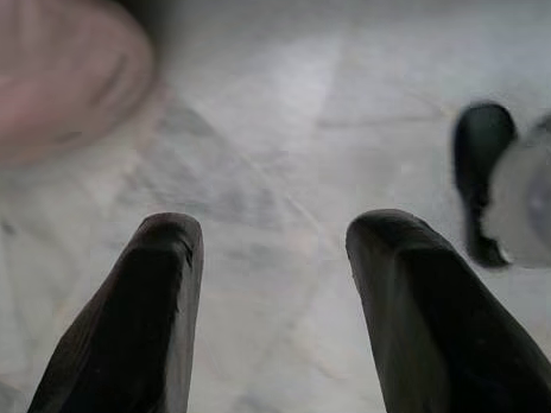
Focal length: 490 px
Query: How far into the scene is the point at (390, 33), counting from the camera?
Result: ~55.6cm
Query: depth from camera for the point at (12, 70)
Result: ~39.0cm
Query: Who's closer to the camera, the point at (191, 180) or the point at (162, 262)?
Result: The point at (162, 262)
